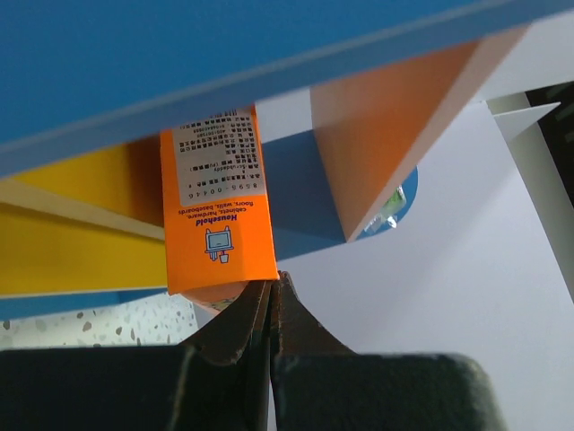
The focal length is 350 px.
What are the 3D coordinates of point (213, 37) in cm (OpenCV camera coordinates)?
(-1.7, -3.9, 7.6)

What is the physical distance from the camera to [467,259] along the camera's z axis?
2.983 feet

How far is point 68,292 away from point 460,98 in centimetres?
31.1

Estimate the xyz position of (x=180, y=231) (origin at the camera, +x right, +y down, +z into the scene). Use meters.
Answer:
(-0.042, 0.005, 0.129)

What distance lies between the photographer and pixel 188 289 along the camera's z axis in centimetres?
12.4

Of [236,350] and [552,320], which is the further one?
[552,320]

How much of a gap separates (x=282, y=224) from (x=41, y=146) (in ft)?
1.620

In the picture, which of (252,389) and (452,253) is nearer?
(252,389)

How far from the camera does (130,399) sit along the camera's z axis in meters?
0.030

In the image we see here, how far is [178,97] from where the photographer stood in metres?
0.076

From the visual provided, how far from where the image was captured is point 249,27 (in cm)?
7.5

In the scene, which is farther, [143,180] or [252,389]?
[143,180]

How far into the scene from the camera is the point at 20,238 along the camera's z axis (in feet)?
0.814

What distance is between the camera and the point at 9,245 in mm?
237

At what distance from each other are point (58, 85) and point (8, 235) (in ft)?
0.727

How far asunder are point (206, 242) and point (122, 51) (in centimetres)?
6.9

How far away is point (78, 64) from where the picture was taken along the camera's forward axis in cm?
7.6

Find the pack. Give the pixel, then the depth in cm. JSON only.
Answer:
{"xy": [216, 206], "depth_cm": 13.2}
